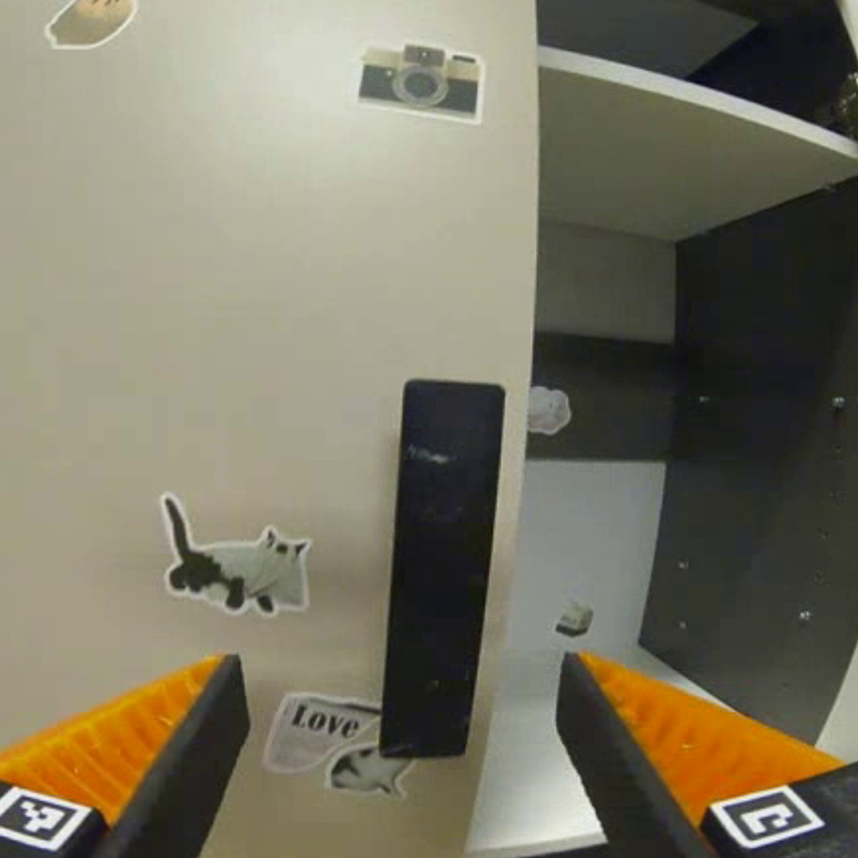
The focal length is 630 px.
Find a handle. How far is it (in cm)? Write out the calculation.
Pixel: (452, 407)
Opposite edges: (393, 567), (489, 574)
Size in pixels = sqrt((489 - 393)^2 + (574 - 567)^2) = 96 px
Physical size: about 2.9 cm
Distance from the camera = focal length * physical size / size in pixels = 630 * 2.9 / 96 = 19.0 cm
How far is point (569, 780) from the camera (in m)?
0.318
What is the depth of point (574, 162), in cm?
38.1
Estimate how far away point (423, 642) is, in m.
0.182
